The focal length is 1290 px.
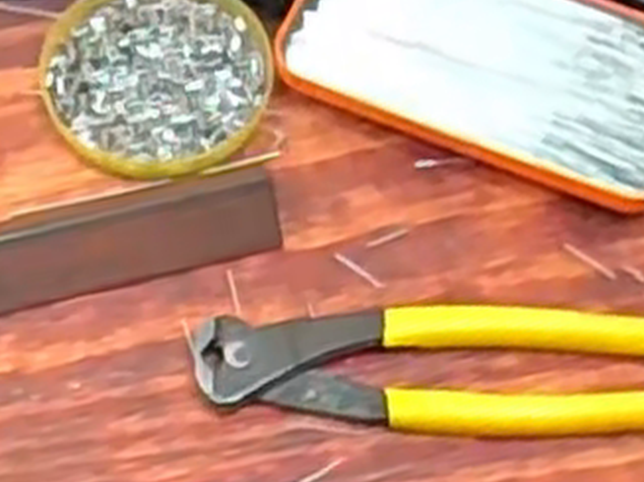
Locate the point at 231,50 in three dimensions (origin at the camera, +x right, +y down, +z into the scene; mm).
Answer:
(-34, -71, 479)

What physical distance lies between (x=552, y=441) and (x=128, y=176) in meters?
0.168

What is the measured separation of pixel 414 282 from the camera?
0.445m

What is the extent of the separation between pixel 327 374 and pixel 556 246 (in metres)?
0.094

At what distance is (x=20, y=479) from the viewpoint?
0.401 metres

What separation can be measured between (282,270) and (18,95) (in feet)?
0.397

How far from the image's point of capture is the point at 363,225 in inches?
17.95

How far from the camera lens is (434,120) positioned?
0.463 metres

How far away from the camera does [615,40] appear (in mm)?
476

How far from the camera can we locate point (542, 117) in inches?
18.11

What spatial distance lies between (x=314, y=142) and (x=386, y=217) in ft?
0.129

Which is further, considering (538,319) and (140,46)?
(140,46)

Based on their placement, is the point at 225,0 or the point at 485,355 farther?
the point at 225,0

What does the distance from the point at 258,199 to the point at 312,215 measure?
2.2cm

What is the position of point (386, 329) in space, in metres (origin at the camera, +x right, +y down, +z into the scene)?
(0.021, 0.029, 0.425)

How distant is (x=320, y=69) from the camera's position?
0.471m

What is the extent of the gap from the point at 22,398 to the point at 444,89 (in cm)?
18.4

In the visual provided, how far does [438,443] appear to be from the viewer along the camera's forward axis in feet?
1.379

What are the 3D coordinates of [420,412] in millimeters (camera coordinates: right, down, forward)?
(30, 54, 416)

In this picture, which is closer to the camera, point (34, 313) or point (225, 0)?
point (34, 313)

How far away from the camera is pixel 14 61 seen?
477 millimetres
